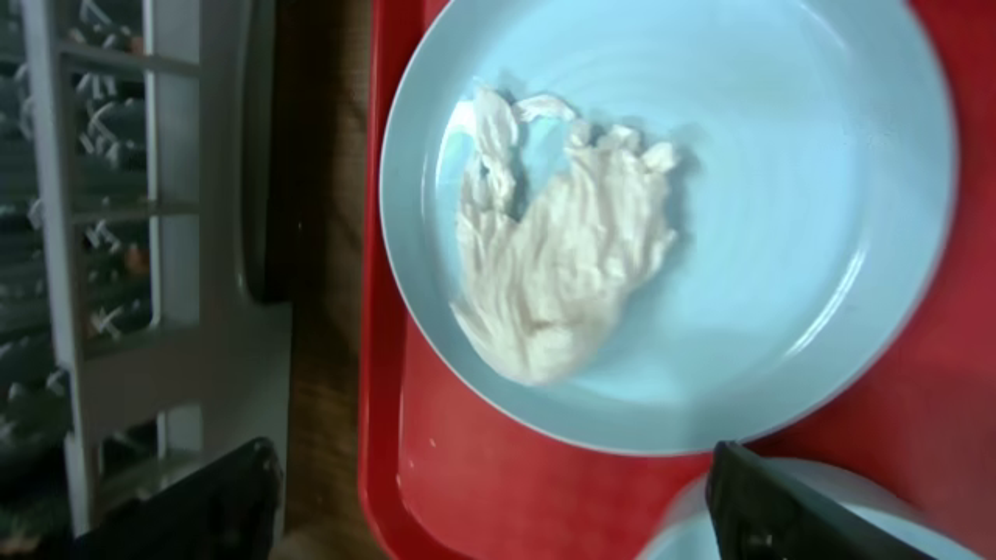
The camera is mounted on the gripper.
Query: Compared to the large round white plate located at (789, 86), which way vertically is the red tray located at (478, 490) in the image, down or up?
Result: Down
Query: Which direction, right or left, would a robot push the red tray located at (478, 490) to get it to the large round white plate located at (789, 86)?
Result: Right
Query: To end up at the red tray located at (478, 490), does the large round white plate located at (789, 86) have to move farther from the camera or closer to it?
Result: Farther
